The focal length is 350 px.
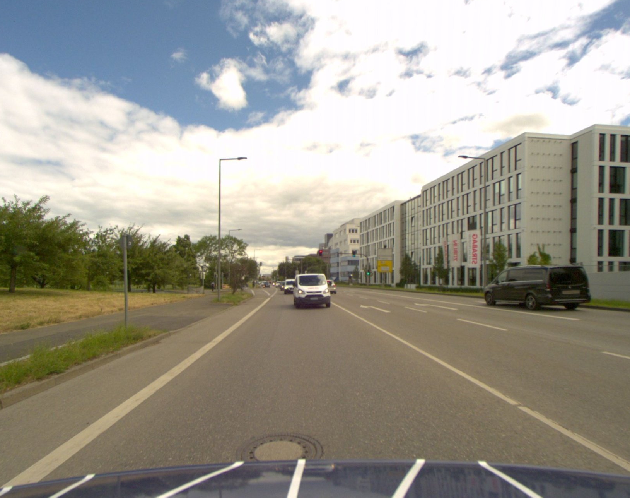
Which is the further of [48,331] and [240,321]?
[240,321]

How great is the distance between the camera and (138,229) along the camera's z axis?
34166 millimetres

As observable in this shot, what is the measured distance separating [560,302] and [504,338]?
20.1 ft

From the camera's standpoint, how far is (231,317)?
16.3m

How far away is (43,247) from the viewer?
1741cm

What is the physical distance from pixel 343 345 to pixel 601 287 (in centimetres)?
1096

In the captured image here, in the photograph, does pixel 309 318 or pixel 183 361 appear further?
pixel 309 318

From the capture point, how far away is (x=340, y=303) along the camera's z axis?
23137mm

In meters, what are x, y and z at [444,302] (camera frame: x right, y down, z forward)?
(7.87, 3.36, 21.70)

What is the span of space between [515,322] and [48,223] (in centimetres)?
2436

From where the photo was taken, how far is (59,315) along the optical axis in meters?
13.7

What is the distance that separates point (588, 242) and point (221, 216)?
4062cm

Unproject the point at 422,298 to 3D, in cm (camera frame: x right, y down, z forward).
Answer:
(795, 377, 2642)

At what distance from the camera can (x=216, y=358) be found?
7.66 meters

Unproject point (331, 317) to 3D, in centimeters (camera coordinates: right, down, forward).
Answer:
(67, 306, 1544)

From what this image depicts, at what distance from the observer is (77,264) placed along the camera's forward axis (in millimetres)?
19371

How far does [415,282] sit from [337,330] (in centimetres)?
6294

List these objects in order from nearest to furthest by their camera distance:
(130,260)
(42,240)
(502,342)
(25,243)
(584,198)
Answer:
(502,342) → (25,243) → (42,240) → (130,260) → (584,198)

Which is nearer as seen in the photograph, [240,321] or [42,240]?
[240,321]

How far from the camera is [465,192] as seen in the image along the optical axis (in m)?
54.1

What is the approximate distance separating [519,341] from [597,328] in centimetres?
358

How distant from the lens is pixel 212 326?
13.4m

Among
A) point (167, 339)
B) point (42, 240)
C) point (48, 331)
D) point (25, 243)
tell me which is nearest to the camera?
point (167, 339)
